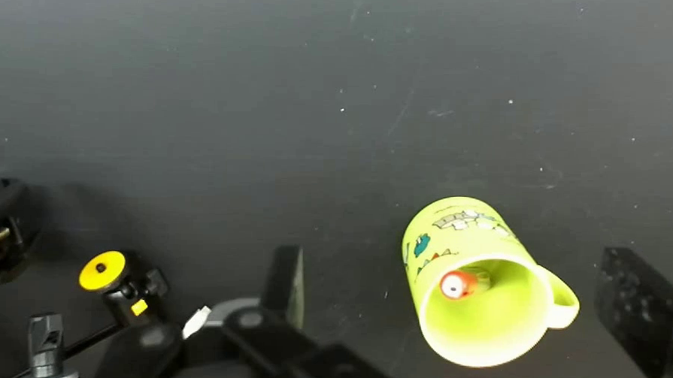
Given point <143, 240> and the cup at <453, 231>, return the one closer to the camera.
The cup at <453, 231>, I think.

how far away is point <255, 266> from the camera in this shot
Close to 440 mm.

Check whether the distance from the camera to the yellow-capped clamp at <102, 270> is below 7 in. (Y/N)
N

